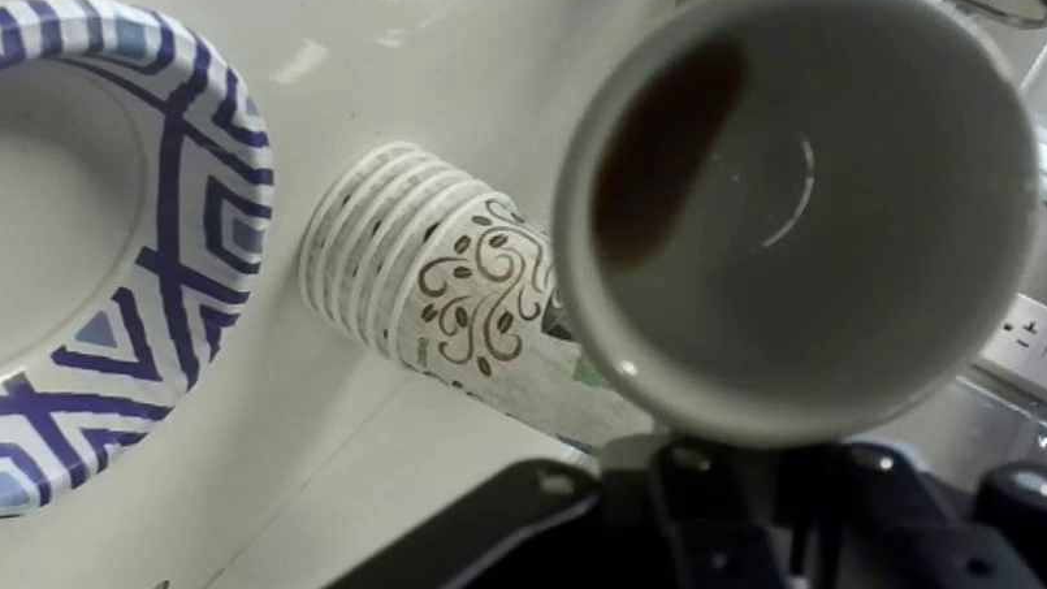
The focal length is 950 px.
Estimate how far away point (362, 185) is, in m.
0.388
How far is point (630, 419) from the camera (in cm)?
35.5
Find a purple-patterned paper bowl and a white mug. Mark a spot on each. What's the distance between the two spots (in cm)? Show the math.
Purple-patterned paper bowl: at (221, 187), depth ≈ 29.1 cm
White mug: at (852, 212), depth ≈ 15.2 cm
Difference in the image plane ≈ 15.0 cm
Depth difference = 29.1 - 15.2 = 13.9 cm
Total distance = sqrt(difference in the image plane^2 + depth difference^2) = sqrt(15.0^2 + 13.9^2) = 20.5 cm
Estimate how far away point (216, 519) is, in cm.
44.4
